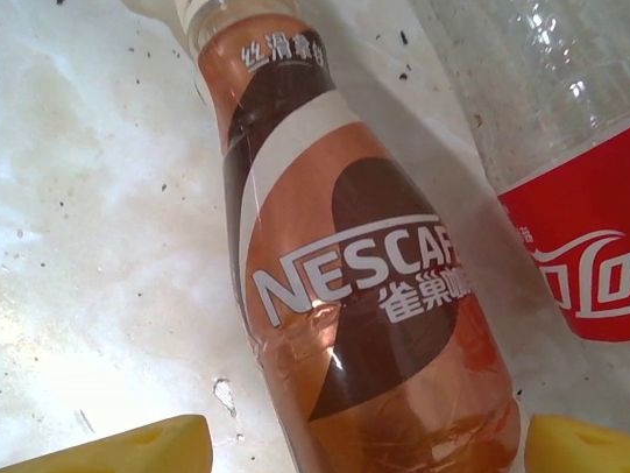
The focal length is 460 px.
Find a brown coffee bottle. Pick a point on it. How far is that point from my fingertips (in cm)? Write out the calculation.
Where the fingertips would meet: pixel (370, 437), depth ≈ 9.3 cm
Brown coffee bottle: pixel (356, 331), depth ≈ 8.9 cm
Ahead = object depth - fingertip depth = 8.9 - 9.3 = -0.4 cm
Right of the fingertips ≈ -0.3 cm
Down from the fingertips ≈ -2.2 cm
Distance = sqrt(ahead^2 + right^2 + down^2) = sqrt((-0.4)^2 + (-0.3)^2 + (-2.2)^2) = 2.3 cm
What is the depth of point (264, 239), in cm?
9.7
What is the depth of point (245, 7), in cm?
11.3
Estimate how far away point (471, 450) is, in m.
0.087
